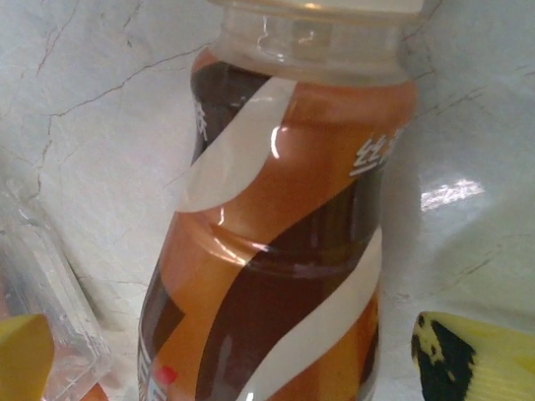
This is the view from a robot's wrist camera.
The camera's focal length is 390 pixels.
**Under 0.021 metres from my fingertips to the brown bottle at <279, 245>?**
Nope.

